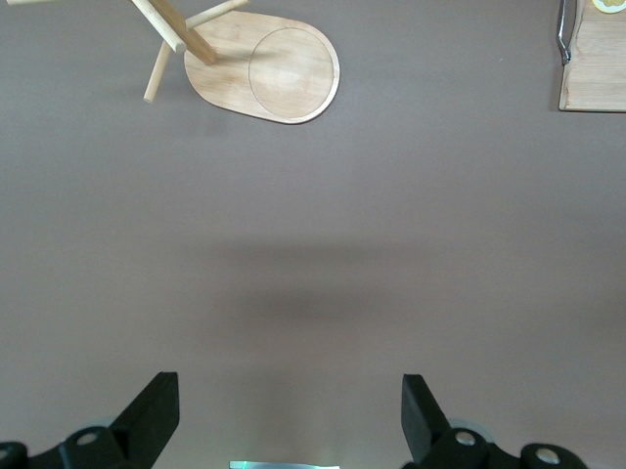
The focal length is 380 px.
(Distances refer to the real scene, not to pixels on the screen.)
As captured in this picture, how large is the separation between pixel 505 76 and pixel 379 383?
20.04 inches

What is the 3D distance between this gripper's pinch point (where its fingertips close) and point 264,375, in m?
0.505

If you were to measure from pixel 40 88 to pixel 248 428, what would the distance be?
2.061ft

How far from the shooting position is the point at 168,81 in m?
0.540

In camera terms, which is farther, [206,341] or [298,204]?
[206,341]

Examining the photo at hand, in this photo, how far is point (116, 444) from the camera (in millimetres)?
104

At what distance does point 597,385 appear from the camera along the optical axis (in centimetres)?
62.7

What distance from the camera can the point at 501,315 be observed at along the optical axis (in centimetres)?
60.4

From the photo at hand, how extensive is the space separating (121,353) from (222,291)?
0.209m

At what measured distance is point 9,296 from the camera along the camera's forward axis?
0.613m

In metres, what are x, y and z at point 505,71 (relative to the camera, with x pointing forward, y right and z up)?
(0.528, 0.266, 0.235)

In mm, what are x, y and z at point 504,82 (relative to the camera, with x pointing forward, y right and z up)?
(531, 266, 221)

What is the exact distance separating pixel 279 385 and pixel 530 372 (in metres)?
0.420

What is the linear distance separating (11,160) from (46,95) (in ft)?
0.378

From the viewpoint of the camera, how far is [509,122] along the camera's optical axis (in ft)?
1.778

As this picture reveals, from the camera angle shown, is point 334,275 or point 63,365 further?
point 63,365

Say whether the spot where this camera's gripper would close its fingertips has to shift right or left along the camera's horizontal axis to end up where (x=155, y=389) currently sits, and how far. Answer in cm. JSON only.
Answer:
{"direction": "left", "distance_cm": 4.7}

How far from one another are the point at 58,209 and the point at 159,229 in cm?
16.0

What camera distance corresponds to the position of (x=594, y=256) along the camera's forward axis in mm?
582

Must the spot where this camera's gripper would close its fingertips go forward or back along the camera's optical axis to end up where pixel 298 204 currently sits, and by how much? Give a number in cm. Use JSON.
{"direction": "forward", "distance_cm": 40.9}

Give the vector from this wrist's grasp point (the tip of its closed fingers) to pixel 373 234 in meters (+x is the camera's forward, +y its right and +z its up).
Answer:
(0.416, 0.098, 0.070)

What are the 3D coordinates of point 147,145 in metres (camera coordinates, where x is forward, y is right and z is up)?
(0.559, -0.250, 0.139)

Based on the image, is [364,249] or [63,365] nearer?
[364,249]

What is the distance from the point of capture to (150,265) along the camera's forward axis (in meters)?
0.598

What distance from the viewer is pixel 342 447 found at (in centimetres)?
66.2
